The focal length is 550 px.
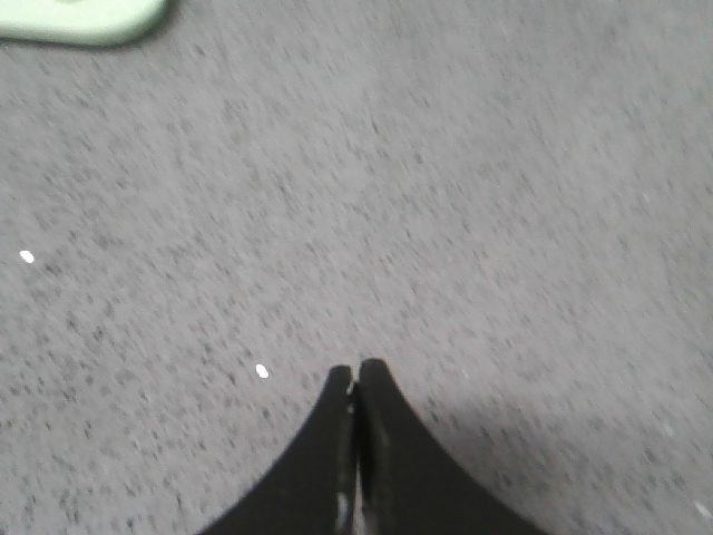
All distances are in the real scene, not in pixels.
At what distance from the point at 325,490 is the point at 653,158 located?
27.5 cm

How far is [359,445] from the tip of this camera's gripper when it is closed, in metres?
0.025

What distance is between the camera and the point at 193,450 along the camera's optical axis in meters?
0.192

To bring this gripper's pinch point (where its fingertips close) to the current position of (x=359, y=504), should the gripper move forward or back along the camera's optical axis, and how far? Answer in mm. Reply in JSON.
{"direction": "back", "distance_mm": 29}

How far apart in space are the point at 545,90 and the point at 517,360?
0.156 metres

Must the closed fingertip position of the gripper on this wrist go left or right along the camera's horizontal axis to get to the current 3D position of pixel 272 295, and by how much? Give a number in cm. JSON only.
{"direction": "left", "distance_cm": 3.6}

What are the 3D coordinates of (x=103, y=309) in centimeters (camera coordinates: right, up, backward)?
(-9.7, -2.1, -21.4)

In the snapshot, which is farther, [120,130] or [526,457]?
[120,130]

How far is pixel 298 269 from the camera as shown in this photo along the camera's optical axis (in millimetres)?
231

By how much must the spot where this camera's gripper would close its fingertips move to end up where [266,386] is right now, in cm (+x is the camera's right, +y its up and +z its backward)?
(-3.5, -1.7, -8.9)

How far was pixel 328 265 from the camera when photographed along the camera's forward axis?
23.3cm

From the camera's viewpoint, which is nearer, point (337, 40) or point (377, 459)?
point (377, 459)

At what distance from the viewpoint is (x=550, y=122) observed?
0.943ft

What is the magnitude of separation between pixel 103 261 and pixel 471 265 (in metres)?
0.154

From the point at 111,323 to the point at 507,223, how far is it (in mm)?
174

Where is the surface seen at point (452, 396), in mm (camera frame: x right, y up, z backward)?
(38, -54, -212)

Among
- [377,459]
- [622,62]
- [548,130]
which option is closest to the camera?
[377,459]

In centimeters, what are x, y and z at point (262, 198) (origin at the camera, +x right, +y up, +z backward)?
(-4.1, 2.5, -24.6)

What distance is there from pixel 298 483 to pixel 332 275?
16.1 cm

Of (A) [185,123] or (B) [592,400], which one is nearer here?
(B) [592,400]

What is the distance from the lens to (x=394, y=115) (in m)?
0.278

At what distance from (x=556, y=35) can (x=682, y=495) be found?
0.805 ft

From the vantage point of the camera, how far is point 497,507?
0.212 feet

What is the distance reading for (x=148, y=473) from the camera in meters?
0.188

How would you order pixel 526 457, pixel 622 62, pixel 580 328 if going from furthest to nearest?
pixel 622 62 → pixel 580 328 → pixel 526 457

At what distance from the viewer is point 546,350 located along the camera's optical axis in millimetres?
225

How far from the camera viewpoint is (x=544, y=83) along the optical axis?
0.301m
